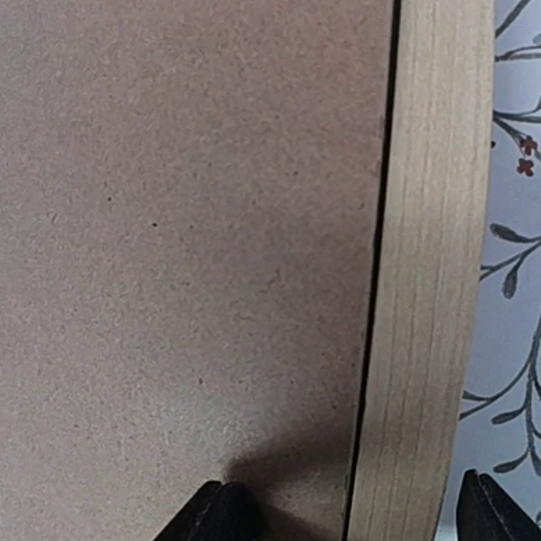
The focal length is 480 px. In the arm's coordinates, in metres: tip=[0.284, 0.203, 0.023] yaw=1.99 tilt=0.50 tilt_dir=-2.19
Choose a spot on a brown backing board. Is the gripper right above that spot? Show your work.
Brown backing board: pixel (138, 111)
Spot straight below the gripper: (349, 498)
Error right in the image: about -0.053 m
Error up in the image: about 0.090 m
Image right, in the arm's axes = (cos(yaw), sin(yaw)) = (cos(1.99), sin(1.99)) = (-0.407, 0.913)
Image up, in the arm's axes = (-sin(yaw), cos(yaw)) = (-0.913, -0.407)
Move = error right * image right + error up * image up = -0.053 * (-0.407, 0.913) + 0.090 * (-0.913, -0.407) = (-0.061, -0.085) m
Target = tip + move = (0.284, 0.203) + (-0.061, -0.085) = (0.223, 0.118) m
Distance to move = sqrt((-0.061)^2 + (-0.085)^2) = 0.105 m
Lined up (within 0.02 m)? 0.105 >= 0.02, so no
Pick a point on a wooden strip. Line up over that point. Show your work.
Wooden strip: pixel (438, 163)
Spot straight below the gripper: (349, 498)
Error right in the image: about 0.020 m
Error up in the image: about 0.070 m
Image right, in the arm's axes = (cos(yaw), sin(yaw)) = (cos(1.99), sin(1.99)) = (-0.407, 0.913)
Image up, in the arm's axes = (-sin(yaw), cos(yaw)) = (-0.913, -0.407)
Move = error right * image right + error up * image up = 0.020 * (-0.407, 0.913) + 0.070 * (-0.913, -0.407) = (-0.072, -0.010) m
Target = tip + move = (0.284, 0.203) + (-0.072, -0.010) = (0.212, 0.193) m
Distance to move = sqrt((-0.072)^2 + (-0.010)^2) = 0.073 m
Lined up already (within 0.02 m)? 0.073 >= 0.02, so no
